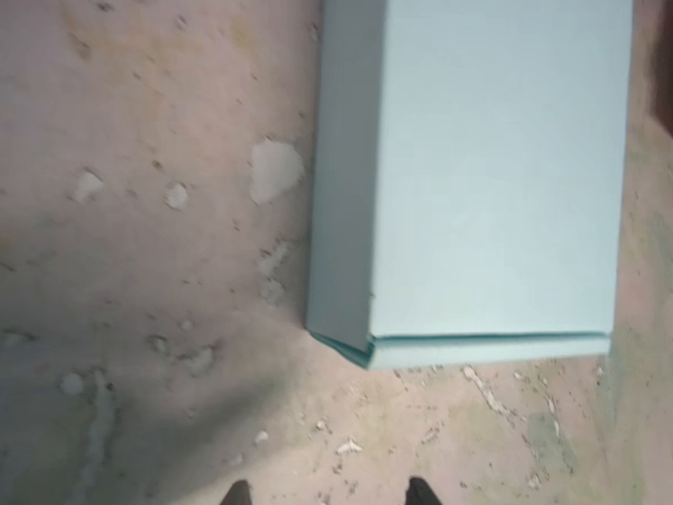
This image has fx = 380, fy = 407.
1. left shift needed to align gripper with the box at (479, 24)?
[1] No [2] Yes
1
2. Homework: in the wrist camera image, how far above or below the gripper axis is the box at (479, 24)?
[1] up: 4 inches [2] down: 4 inches
1
